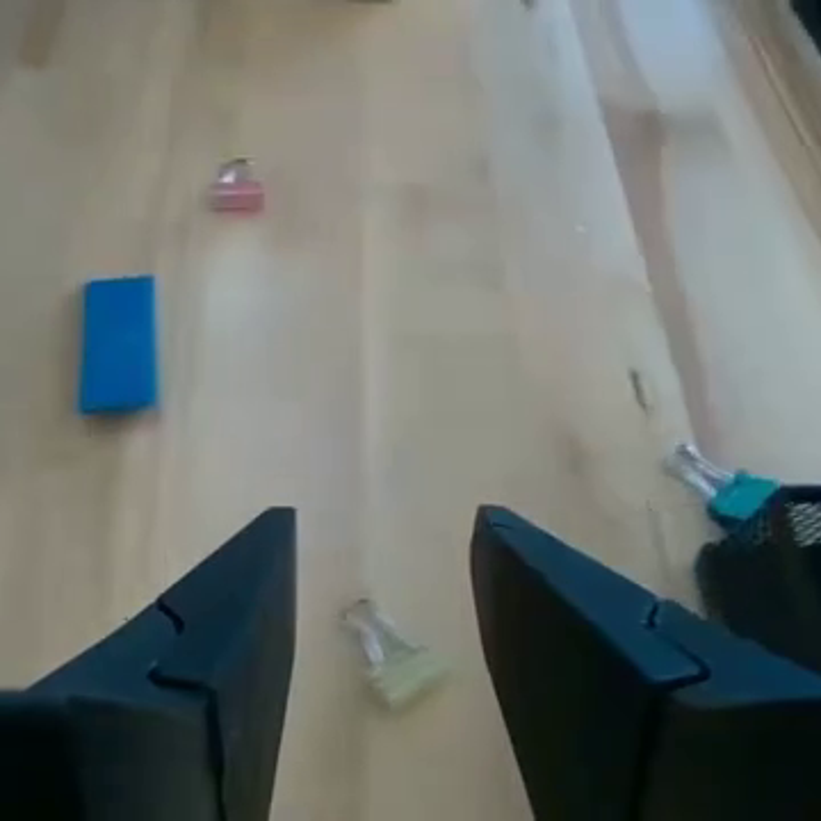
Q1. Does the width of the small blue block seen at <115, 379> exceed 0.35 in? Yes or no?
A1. Yes

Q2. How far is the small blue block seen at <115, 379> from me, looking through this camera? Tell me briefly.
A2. The range from the camera to the small blue block seen at <115, 379> is 7.7 in.

